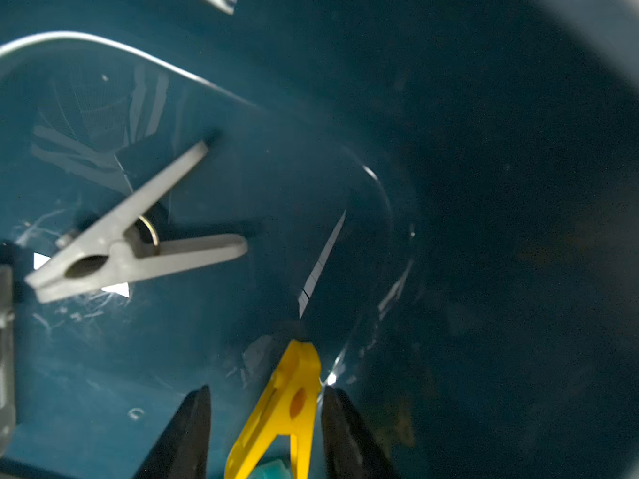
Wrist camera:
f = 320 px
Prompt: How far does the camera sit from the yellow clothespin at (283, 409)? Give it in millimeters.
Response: 110 millimeters.

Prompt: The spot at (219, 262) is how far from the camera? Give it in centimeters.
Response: 9.5 centimeters.

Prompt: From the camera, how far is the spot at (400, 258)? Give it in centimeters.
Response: 11.8 centimeters.

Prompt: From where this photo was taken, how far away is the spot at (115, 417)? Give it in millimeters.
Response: 99 millimeters.

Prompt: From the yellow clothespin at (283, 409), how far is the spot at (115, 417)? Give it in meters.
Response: 0.057 meters.

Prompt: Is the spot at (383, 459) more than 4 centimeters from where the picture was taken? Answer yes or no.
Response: Yes.

